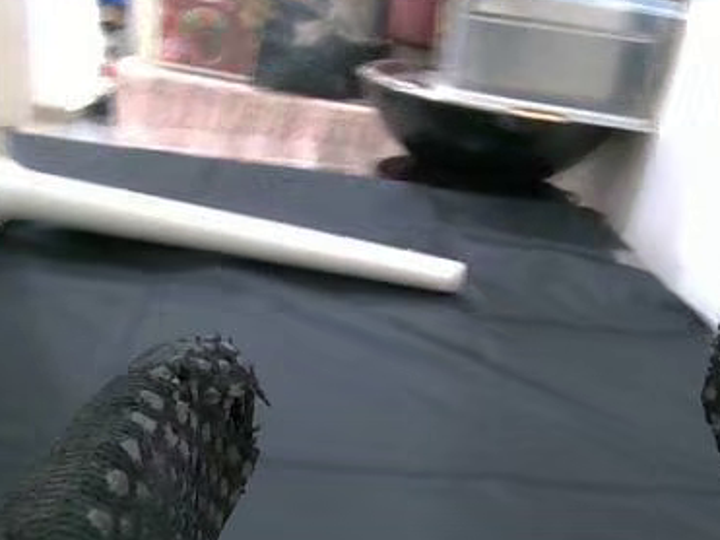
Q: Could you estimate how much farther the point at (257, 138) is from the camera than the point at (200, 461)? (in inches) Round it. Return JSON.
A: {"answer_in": 46}
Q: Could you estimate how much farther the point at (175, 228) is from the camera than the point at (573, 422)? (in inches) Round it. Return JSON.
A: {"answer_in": 6}
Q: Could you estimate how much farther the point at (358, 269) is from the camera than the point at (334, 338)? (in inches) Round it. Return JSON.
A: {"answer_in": 3}
